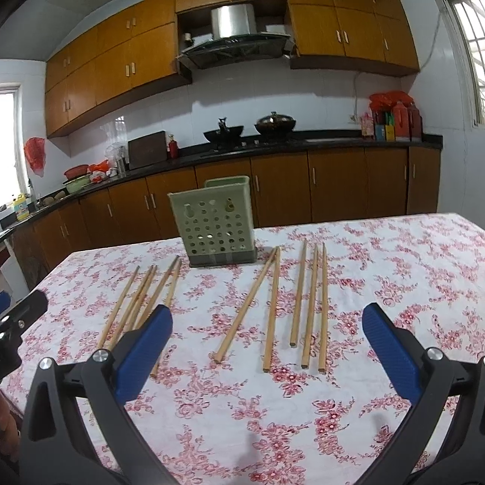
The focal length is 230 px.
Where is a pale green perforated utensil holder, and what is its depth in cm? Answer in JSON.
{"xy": [213, 216], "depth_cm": 36.1}
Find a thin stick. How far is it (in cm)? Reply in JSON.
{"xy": [278, 254], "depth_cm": 40.5}
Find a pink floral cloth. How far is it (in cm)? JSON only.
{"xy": [230, 421], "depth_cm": 15.5}
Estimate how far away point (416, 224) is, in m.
0.477
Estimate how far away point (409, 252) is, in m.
0.369
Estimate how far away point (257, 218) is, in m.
1.576
